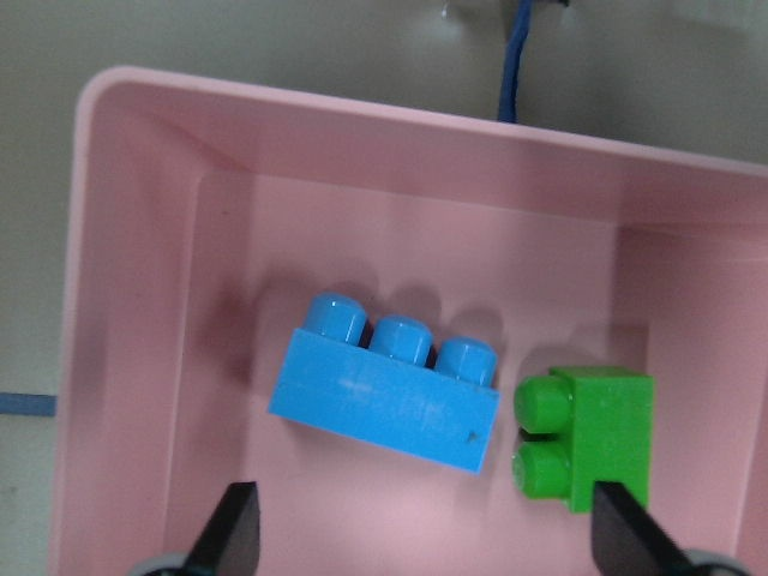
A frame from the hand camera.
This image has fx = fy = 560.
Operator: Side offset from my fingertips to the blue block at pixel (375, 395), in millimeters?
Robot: Left 18 mm
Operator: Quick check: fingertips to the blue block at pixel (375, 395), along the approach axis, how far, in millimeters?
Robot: 79 mm
